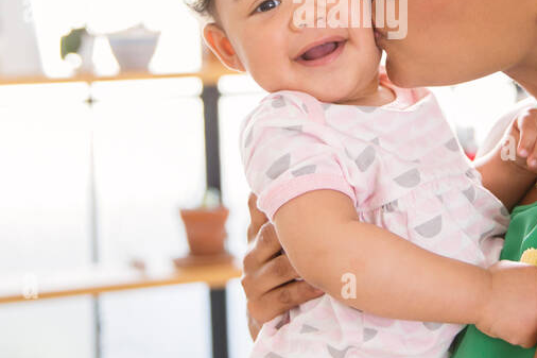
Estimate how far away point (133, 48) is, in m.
2.926
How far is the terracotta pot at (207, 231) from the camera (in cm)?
303.5
